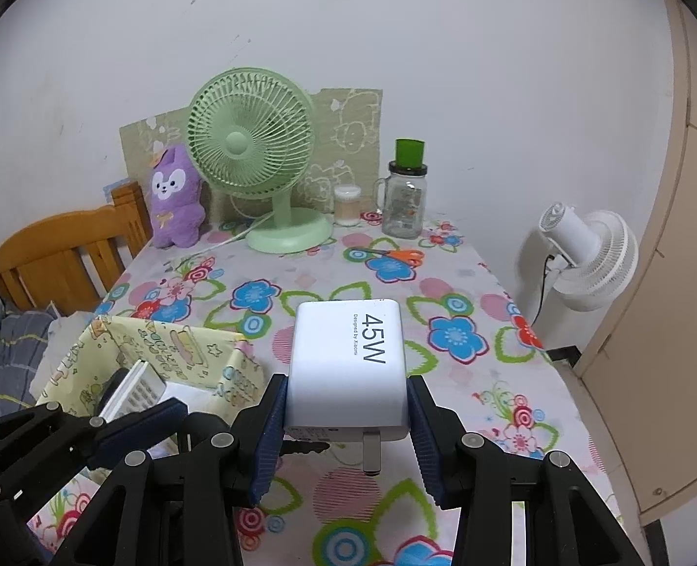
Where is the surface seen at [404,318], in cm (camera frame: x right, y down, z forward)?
(7.4, 4.6, 38.7)

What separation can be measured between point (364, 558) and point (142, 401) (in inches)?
10.11

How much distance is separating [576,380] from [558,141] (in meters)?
1.103

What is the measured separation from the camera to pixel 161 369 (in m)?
0.266

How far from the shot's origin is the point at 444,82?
1.684 ft

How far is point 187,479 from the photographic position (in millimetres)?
55

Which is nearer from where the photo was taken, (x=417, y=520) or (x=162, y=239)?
(x=417, y=520)

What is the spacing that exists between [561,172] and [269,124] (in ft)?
2.437

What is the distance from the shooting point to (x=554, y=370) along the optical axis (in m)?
0.307

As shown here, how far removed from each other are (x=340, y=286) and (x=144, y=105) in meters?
0.595

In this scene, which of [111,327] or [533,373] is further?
[533,373]

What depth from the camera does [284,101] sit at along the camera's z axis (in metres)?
0.349

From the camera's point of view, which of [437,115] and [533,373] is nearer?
[533,373]

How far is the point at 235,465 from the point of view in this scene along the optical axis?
0.221 ft

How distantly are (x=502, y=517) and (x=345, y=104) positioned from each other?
64.9 centimetres

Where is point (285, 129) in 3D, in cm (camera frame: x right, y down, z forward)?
(-8.5, -21.1, 36.7)

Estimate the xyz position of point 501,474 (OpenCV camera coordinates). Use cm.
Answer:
(3.9, 4.8, 5.7)

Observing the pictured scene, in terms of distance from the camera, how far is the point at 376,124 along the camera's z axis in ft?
1.870

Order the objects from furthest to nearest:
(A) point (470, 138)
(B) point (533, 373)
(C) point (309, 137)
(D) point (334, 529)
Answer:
(A) point (470, 138) > (C) point (309, 137) > (B) point (533, 373) > (D) point (334, 529)

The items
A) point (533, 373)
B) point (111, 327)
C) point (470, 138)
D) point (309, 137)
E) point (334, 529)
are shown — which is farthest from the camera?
point (470, 138)

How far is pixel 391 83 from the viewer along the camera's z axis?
0.516m

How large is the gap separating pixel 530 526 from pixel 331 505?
0.659 ft

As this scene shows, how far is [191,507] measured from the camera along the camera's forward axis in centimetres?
4.6
